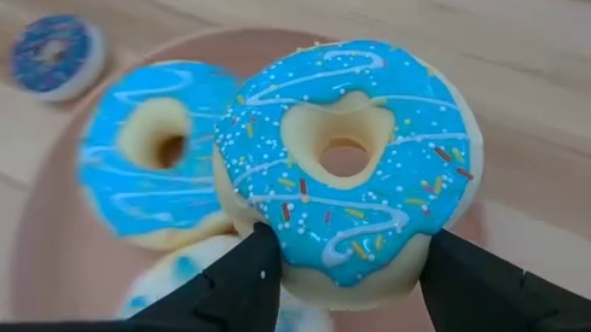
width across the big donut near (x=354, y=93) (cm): 6.6
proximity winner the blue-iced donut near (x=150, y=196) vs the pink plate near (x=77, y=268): blue-iced donut
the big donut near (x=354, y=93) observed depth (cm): 11.1
